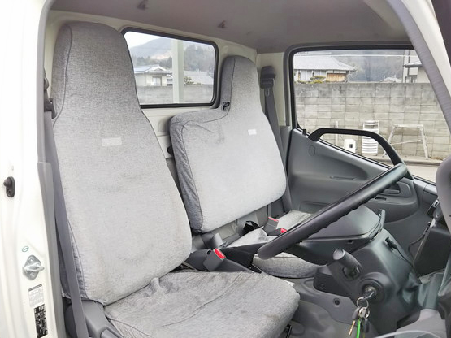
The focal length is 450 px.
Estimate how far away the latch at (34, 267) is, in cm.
116.8
